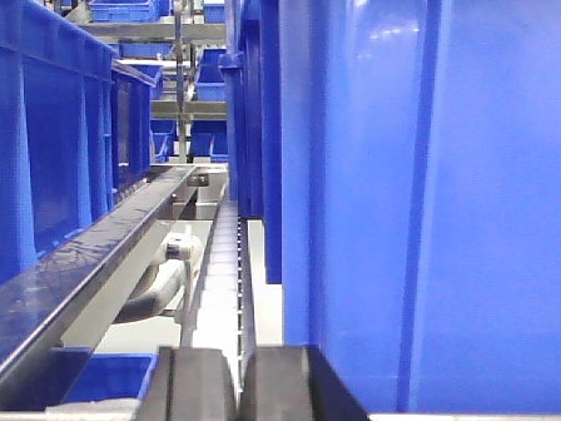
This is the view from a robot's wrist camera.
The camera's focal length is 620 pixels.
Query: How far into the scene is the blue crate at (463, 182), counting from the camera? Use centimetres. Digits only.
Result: 18.8
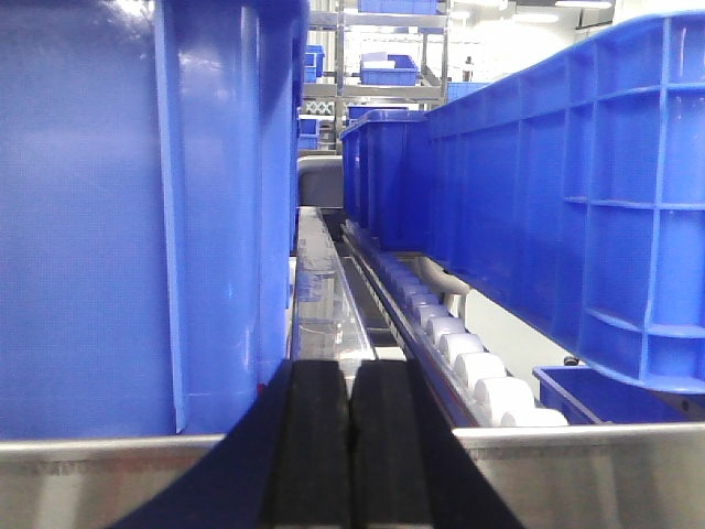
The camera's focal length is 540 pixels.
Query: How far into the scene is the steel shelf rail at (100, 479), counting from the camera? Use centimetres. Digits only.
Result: 20.5
